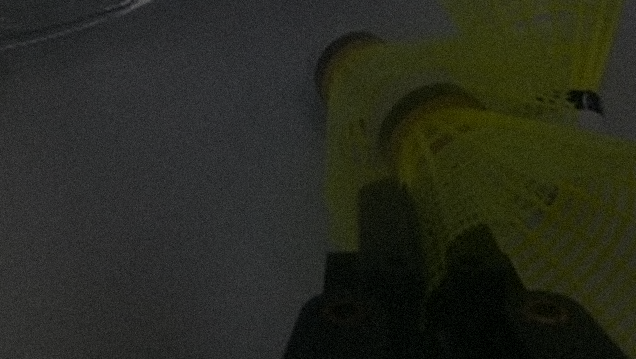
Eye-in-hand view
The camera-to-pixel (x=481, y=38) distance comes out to 13.7 cm.
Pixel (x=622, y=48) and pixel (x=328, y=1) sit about 11.3 cm from each other.
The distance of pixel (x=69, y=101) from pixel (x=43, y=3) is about 5.2 cm.
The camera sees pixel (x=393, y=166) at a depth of 11.5 cm.
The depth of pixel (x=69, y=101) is 18.8 cm.
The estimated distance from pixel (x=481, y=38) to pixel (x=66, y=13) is 15.7 cm.
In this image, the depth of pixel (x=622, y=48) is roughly 19.5 cm.
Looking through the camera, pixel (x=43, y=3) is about 21.4 cm away.
